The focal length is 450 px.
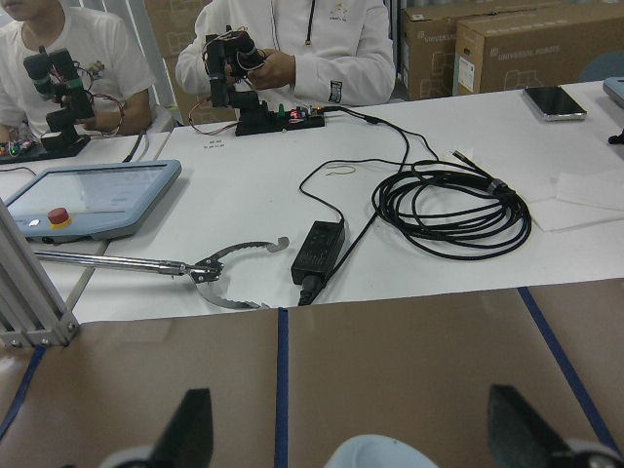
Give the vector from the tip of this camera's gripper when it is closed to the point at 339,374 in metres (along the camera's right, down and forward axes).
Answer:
(0.010, 0.064, 0.232)

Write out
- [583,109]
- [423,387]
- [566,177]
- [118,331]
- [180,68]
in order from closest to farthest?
[423,387]
[118,331]
[566,177]
[583,109]
[180,68]

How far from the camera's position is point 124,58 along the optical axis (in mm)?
1322

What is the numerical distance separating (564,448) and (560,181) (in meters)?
0.700

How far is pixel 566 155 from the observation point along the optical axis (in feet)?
2.542

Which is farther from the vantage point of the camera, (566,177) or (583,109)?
(583,109)

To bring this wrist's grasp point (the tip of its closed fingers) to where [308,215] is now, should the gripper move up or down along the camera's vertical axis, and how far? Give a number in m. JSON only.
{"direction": "up", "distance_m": 0.086}

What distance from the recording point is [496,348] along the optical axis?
0.396m

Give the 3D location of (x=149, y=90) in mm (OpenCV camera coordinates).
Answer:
(-496, -434, 1368)

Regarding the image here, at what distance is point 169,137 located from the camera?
103.3 centimetres

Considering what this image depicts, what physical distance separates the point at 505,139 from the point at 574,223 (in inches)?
10.50

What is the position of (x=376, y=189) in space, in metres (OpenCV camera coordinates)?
(0.103, -0.073, 0.741)

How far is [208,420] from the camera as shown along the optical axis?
5.56 inches

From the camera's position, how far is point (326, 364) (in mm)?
402

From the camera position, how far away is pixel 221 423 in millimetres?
368

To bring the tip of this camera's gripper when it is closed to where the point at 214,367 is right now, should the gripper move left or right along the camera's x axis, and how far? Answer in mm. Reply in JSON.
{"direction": "left", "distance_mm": 102}

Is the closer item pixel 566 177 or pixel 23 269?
pixel 23 269

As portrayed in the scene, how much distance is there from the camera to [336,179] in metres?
0.803

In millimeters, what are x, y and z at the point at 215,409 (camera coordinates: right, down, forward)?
(-82, 147, 379)

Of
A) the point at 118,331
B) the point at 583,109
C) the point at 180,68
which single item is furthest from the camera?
the point at 180,68

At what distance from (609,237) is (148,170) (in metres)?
0.751

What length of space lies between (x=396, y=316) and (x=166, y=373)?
0.722 ft

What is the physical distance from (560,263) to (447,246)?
14.0 cm

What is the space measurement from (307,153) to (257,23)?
0.559 metres

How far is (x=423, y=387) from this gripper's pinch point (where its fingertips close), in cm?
23.8

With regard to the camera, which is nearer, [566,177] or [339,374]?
[339,374]

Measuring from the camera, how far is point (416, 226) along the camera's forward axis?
65.0 cm
